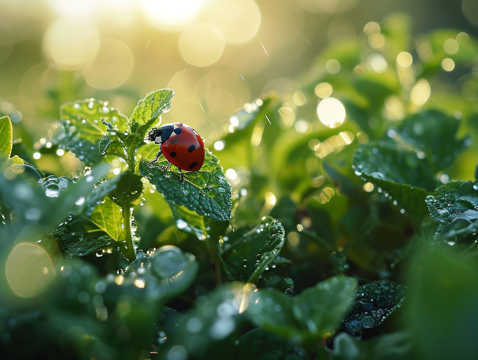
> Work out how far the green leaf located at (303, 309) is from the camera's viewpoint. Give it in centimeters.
4.9 centimeters
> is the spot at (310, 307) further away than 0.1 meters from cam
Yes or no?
no
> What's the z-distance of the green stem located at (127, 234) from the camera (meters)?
0.058 meters
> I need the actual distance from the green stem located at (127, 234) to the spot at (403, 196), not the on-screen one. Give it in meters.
0.037 meters
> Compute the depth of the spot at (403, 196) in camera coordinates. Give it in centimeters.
6.5 centimeters
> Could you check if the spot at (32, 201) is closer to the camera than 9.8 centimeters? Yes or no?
yes
